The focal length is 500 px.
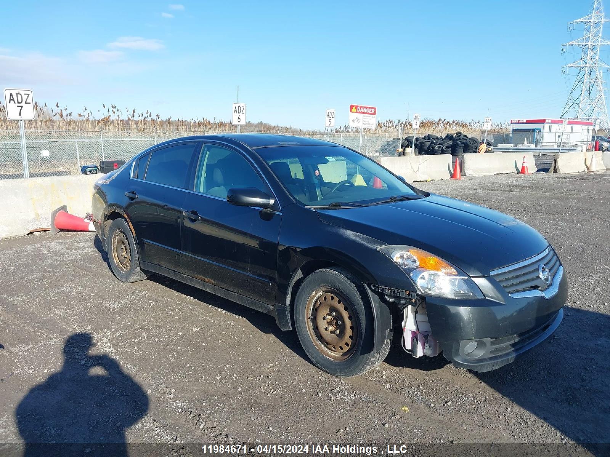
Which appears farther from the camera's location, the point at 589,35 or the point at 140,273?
the point at 589,35

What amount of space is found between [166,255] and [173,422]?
88.4 inches

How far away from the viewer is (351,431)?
303 centimetres

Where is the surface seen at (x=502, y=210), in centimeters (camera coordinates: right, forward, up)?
(436, 1104, 40)

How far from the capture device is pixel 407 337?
3.36 meters

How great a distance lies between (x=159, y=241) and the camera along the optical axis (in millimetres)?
5141

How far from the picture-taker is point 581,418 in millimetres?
3148

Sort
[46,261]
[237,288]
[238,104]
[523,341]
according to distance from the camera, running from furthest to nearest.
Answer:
[238,104]
[46,261]
[237,288]
[523,341]

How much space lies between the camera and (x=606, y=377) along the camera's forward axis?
11.9 ft

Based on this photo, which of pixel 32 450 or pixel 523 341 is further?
pixel 523 341

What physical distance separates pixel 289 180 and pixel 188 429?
2117 millimetres

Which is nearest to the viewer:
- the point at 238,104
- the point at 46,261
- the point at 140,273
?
the point at 140,273

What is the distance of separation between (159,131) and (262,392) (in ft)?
88.3

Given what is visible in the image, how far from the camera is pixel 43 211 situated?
8641mm

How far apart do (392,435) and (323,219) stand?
5.16 ft

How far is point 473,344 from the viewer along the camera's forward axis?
125 inches

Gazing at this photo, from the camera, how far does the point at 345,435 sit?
9.78 ft

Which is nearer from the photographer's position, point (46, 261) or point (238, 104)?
point (46, 261)

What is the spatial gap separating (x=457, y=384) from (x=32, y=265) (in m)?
5.74

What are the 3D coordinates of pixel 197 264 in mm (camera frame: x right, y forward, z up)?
(-1011, 4699, -341)

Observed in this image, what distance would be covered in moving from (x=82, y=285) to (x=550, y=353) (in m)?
4.97

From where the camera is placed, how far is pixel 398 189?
15.8 feet

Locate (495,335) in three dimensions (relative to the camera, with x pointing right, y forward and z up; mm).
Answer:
(1213, 3168, -684)
